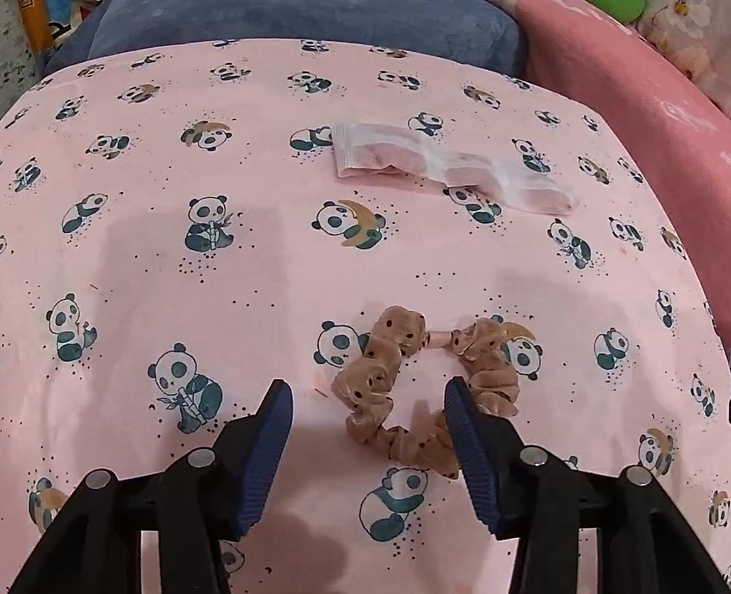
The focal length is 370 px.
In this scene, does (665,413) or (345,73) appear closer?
(665,413)

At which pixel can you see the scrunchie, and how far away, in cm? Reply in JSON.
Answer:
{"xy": [414, 386], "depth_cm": 15.3}

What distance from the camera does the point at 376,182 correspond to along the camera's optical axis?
206mm

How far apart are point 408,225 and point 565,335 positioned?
0.10 metres

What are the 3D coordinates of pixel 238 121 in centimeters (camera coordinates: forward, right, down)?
(21.7, -8.5, -11.6)

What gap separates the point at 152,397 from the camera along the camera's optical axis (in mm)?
131

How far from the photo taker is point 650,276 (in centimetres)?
21.7

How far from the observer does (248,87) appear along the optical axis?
0.24 metres

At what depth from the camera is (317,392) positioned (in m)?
0.14

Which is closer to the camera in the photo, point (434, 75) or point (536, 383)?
point (536, 383)

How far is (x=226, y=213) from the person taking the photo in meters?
0.18

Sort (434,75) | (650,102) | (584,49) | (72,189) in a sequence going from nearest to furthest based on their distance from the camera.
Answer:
(72,189) → (434,75) → (650,102) → (584,49)

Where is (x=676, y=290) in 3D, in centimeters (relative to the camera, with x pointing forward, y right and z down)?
(21.8, 24.6, -0.4)

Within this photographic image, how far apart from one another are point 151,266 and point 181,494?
0.13 m

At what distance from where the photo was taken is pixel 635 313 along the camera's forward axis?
0.20 meters

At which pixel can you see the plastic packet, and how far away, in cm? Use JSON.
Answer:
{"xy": [451, 171], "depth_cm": 21.4}

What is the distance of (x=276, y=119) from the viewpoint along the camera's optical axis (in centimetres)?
22.1

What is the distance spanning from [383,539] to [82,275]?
0.609 ft

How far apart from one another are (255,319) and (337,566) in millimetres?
108
